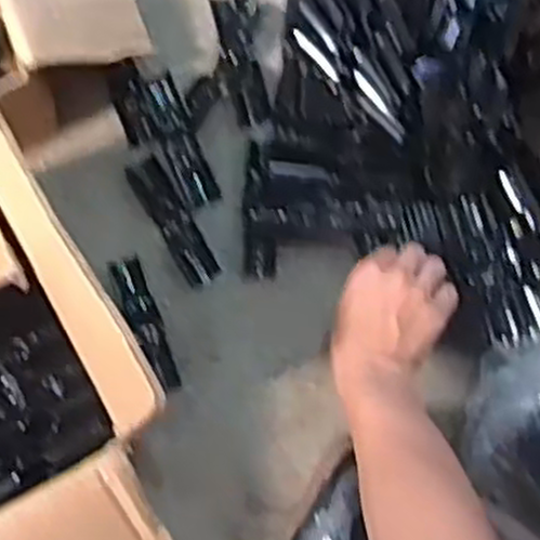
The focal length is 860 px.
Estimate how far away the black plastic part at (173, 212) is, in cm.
80.3
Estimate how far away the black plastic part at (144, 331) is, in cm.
79.1
